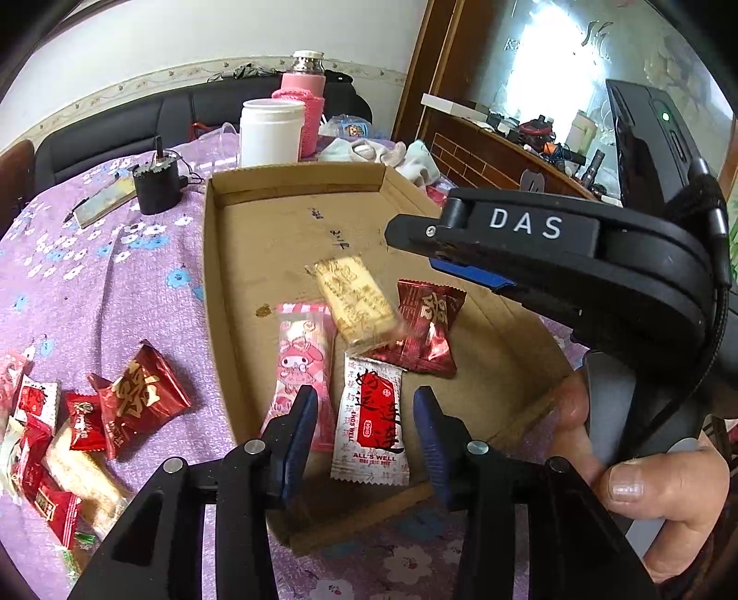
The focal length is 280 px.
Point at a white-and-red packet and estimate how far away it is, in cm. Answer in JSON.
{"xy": [367, 451], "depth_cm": 12.8}
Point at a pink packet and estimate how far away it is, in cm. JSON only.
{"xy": [306, 326], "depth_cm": 16.2}
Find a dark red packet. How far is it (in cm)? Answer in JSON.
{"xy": [429, 307], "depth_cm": 18.1}
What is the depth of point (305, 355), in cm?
15.0
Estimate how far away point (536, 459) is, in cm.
15.1
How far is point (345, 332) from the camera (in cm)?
16.1
